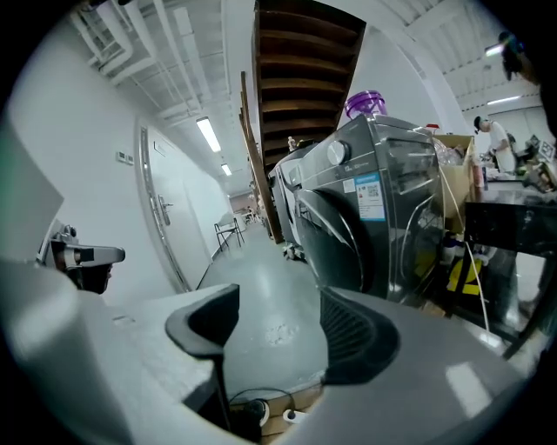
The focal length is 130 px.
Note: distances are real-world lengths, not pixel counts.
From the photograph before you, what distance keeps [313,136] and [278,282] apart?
2.18 metres

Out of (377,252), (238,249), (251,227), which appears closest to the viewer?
(377,252)

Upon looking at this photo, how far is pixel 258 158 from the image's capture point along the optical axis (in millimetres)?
1970

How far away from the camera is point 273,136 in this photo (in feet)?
5.47

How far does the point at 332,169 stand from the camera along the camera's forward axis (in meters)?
0.36

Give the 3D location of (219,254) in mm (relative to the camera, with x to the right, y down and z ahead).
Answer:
(-1233, 587, 2504)

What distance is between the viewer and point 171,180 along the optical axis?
4.674 ft

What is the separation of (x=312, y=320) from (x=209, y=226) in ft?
8.36

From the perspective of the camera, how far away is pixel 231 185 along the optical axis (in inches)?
153.96

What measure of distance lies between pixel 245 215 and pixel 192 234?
249.2cm

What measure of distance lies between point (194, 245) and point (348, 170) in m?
1.99

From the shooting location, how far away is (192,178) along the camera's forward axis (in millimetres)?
2243

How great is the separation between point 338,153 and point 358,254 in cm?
26.3

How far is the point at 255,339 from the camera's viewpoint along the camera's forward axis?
24.31 inches

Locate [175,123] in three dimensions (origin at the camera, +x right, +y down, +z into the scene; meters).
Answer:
(-1.585, -1.538, 1.369)

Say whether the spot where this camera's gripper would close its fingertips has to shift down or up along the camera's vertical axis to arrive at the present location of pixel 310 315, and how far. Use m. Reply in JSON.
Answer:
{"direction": "down", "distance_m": 0.499}

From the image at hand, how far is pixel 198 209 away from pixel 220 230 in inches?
34.48

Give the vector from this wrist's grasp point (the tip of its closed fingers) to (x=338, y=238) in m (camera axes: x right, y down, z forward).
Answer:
(0.165, -0.017, 0.235)

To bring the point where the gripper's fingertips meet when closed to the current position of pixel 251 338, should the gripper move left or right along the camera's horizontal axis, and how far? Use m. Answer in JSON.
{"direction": "left", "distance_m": 0.161}

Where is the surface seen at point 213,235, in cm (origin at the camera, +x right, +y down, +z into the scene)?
(-142.0, 20.6, 262.0)

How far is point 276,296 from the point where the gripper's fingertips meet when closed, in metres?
1.00

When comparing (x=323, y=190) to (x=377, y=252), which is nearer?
(x=377, y=252)

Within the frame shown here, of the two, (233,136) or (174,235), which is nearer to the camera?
(174,235)

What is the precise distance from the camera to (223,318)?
0.08 meters

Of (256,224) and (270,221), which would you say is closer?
(270,221)

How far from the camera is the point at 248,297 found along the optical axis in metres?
1.04

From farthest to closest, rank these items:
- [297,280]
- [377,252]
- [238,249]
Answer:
[238,249], [297,280], [377,252]
